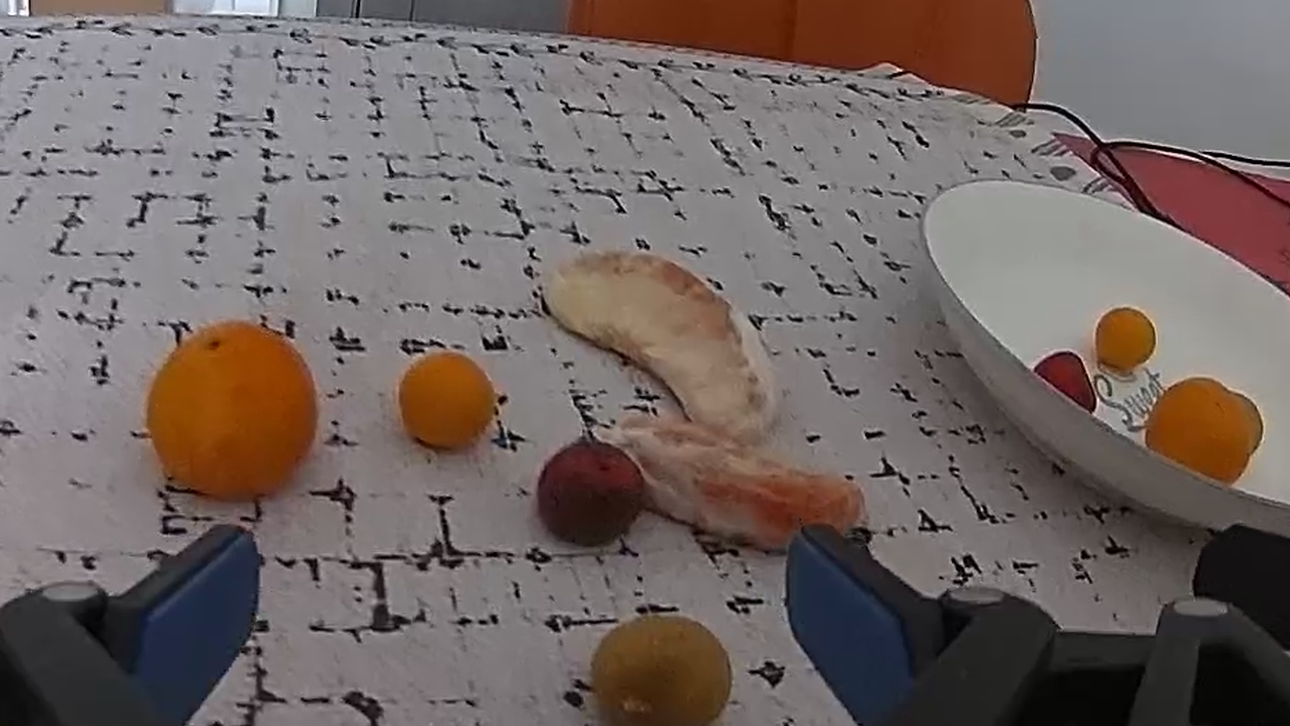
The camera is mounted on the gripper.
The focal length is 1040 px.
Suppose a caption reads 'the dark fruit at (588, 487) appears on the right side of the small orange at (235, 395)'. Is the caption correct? yes
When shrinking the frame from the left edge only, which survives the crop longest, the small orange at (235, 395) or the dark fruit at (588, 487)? the dark fruit
